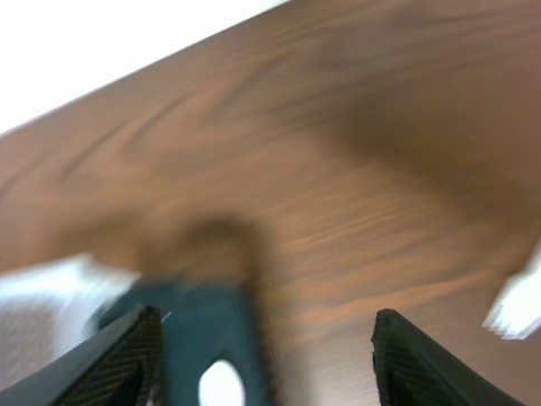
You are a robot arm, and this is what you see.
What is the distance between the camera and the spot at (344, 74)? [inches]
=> 14.9 in.
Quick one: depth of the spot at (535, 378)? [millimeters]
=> 282 mm.
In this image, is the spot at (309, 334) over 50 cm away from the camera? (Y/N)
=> N.
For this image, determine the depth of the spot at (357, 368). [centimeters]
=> 31.4 cm.
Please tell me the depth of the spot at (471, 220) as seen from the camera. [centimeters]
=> 31.8 cm.
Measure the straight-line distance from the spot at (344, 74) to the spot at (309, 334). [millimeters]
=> 258 mm.
